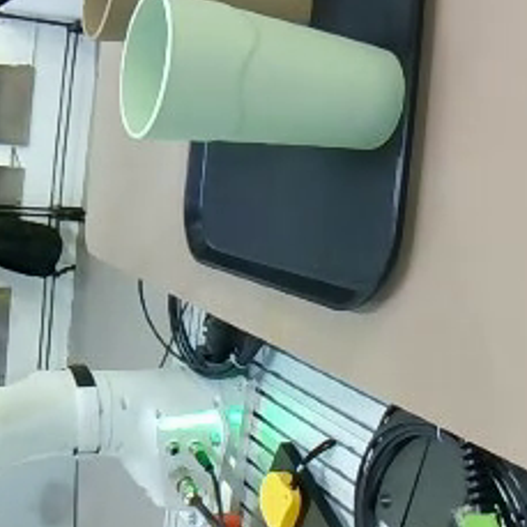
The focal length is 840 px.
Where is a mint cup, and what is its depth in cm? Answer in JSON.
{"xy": [217, 72], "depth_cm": 43.5}
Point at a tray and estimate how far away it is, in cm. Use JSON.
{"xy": [302, 222], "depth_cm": 61.0}
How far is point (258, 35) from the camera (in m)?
0.445
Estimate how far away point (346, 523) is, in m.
0.794
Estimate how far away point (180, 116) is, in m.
0.444
